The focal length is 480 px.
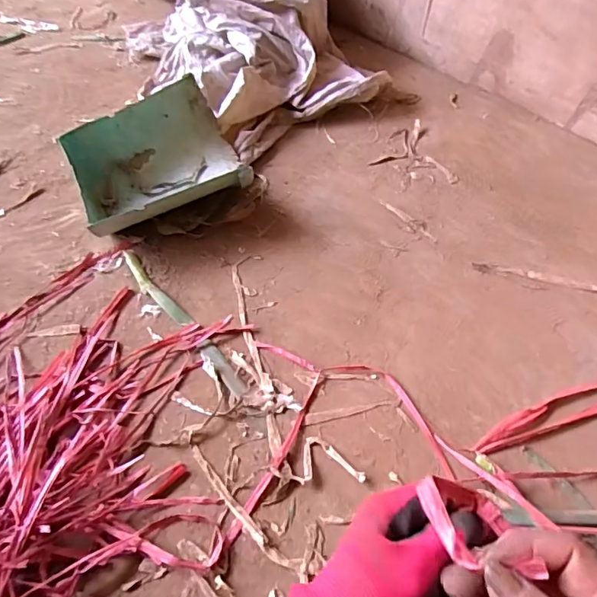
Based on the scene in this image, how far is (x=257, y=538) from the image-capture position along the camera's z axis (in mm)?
706

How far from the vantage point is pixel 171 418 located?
0.81 metres

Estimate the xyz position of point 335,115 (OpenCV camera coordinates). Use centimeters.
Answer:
(9.6, -47.3, 124.2)

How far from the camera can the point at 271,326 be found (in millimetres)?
913

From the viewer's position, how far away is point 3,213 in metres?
1.11

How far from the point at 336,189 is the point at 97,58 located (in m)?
0.90

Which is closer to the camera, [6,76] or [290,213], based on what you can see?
[290,213]

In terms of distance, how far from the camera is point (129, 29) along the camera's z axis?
1.52 m

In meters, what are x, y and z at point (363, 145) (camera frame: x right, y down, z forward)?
(0.162, -0.379, 1.191)

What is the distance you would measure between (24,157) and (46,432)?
2.526ft

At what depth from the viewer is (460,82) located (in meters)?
1.30

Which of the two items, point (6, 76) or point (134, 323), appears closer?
point (134, 323)

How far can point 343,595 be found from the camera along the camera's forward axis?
257 millimetres

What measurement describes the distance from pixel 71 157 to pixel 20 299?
0.33 metres

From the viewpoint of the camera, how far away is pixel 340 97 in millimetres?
1216

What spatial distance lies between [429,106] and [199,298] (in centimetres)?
80.3

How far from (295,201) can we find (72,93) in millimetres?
782

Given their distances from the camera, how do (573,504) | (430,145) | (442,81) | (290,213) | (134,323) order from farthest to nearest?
(442,81), (430,145), (290,213), (134,323), (573,504)

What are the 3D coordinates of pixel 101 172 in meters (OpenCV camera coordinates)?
(-0.445, -0.285, 1.093)

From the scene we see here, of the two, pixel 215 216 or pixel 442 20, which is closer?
pixel 215 216

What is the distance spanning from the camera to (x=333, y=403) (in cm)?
82.0

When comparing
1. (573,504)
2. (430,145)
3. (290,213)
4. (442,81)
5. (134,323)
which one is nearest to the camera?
(573,504)

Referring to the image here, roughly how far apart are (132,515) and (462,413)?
543mm
